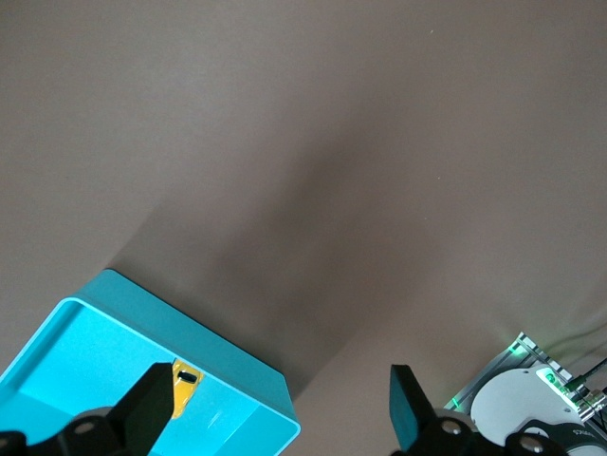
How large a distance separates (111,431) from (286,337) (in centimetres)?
44.1

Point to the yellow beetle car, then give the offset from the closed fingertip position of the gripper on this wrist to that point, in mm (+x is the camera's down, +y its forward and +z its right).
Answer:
(184, 389), offset (146, 322, -152)

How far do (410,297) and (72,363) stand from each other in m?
0.477

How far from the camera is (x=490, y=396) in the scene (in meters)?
0.604

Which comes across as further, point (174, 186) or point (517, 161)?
point (517, 161)

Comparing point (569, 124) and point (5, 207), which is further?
point (569, 124)

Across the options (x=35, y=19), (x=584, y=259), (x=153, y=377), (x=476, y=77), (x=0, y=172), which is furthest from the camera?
(x=584, y=259)

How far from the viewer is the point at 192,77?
0.407m

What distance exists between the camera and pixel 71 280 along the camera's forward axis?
455 millimetres

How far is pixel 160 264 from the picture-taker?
46.7cm

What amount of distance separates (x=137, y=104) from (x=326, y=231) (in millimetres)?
271

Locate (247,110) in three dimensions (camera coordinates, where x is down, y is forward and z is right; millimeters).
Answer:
(-141, 427, -69)

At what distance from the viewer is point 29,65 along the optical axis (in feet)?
1.241

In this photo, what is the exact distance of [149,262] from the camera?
0.464 metres

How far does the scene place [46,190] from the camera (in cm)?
41.8

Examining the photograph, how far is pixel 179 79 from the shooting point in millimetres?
405

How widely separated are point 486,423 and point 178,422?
48.7 cm

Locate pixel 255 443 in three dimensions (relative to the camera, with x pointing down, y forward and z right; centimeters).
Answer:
(30.0, 52.0, -7.3)
